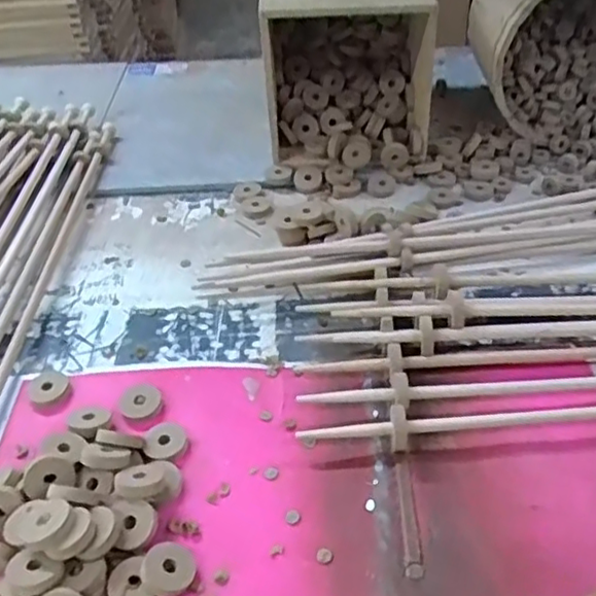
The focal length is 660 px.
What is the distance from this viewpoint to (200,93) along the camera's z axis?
3.452ft

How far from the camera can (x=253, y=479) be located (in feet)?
1.70

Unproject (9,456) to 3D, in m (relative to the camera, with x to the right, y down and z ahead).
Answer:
(-0.231, 0.128, 0.547)

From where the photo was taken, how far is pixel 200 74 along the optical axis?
1102 mm

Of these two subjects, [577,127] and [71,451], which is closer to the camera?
[71,451]

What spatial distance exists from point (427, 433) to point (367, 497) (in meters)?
0.07

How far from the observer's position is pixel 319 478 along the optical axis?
51.3cm

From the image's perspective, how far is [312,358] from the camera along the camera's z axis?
0.62 metres

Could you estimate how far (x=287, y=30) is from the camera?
2.836 feet

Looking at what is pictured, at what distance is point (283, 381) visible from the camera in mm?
591

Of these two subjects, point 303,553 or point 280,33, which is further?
point 280,33

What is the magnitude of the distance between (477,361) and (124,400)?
0.996ft

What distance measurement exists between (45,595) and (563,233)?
0.58 metres

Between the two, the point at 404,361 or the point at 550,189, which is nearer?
the point at 404,361

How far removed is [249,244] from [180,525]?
35.6 centimetres

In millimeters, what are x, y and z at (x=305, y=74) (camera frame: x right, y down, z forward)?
(10, -302, 896)

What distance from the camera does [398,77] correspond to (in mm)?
879

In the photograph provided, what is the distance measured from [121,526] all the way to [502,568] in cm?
26.6

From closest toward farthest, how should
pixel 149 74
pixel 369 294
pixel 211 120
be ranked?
pixel 369 294
pixel 211 120
pixel 149 74

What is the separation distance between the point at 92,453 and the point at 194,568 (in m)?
0.12

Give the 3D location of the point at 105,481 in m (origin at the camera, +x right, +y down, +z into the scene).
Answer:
(-0.143, 0.136, 0.503)

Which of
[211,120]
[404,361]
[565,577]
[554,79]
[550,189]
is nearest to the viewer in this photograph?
[565,577]

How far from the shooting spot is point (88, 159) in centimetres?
87.2
